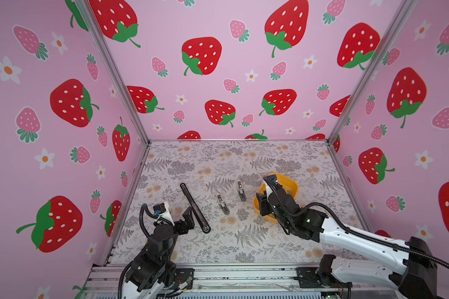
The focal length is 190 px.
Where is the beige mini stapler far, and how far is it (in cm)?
(240, 191), 98.7 cm
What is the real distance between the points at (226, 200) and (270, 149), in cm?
44.4
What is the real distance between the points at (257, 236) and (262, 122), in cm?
65.3
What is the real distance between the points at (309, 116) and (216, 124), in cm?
55.5
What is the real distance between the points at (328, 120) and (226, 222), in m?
0.85
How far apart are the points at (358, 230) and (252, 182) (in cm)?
59.5
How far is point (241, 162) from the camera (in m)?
1.13
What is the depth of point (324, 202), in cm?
96.9
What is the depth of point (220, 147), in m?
1.21
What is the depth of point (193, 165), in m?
1.11
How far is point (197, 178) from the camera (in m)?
1.06
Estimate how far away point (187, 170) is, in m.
1.09
